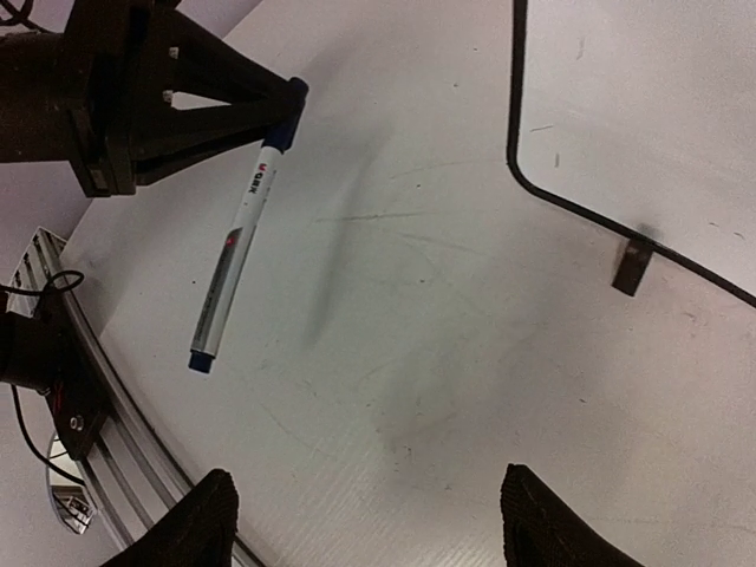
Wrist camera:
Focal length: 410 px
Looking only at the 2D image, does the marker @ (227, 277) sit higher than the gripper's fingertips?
Yes.

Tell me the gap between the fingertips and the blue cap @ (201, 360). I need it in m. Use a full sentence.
Measured from the fingertips, the blue cap @ (201, 360) is 0.082 m away.

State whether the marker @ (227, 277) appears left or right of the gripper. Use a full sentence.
To grasp the marker @ (227, 277), the jaws have to slide left.

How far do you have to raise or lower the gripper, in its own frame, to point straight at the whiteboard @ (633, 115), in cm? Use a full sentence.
In the tool frame, the vertical correction needed to align with the whiteboard @ (633, 115) is 9.1 cm up.

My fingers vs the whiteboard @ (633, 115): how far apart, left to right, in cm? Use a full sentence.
The sideways correction needed to align the end effector with the whiteboard @ (633, 115) is 10.4 cm to the right.

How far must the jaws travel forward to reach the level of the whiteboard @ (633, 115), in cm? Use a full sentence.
The forward distance from the fingertips along the gripper's pointing direction to the whiteboard @ (633, 115) is 8.5 cm.

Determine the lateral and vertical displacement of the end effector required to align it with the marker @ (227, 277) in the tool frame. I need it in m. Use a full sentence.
To line the gripper up with the marker @ (227, 277) in its own frame, it should move 0.055 m to the left and 0.026 m up.

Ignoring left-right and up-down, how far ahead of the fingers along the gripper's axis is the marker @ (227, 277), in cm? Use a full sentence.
The forward distance from the fingertips along the gripper's pointing direction to the marker @ (227, 277) is 7.0 cm.

